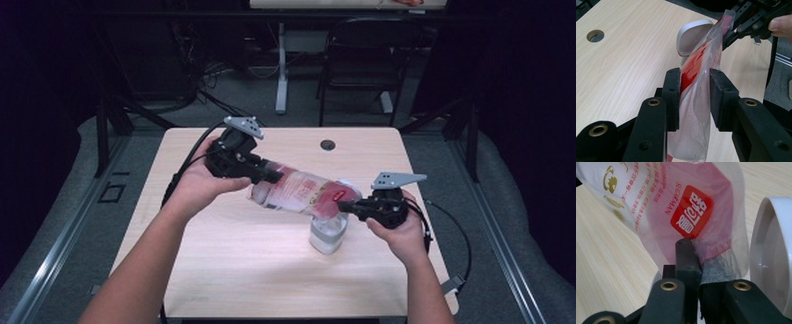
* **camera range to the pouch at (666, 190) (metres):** 0.11
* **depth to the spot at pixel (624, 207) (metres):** 0.15
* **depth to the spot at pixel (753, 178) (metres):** 0.43
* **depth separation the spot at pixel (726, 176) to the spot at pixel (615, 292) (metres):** 0.21
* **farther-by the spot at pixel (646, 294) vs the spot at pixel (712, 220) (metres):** 0.19
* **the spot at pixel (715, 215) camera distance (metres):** 0.10
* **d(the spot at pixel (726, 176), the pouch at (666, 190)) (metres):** 0.04
